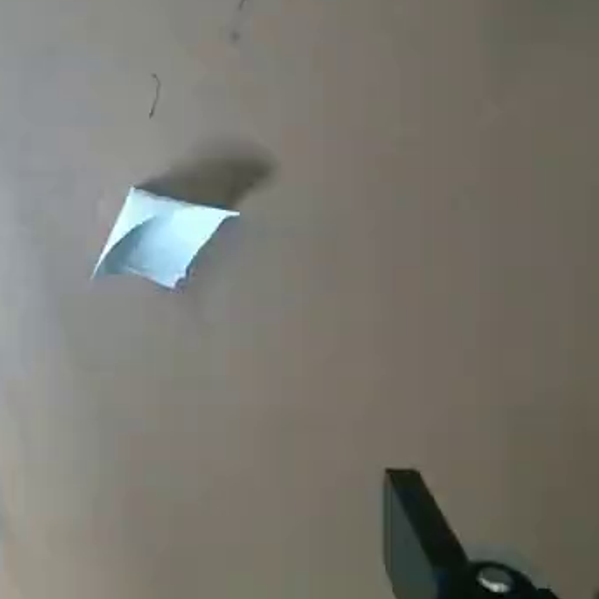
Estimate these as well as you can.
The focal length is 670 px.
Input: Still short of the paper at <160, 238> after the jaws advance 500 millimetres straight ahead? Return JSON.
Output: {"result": false}
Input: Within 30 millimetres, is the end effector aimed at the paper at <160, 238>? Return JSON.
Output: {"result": false}
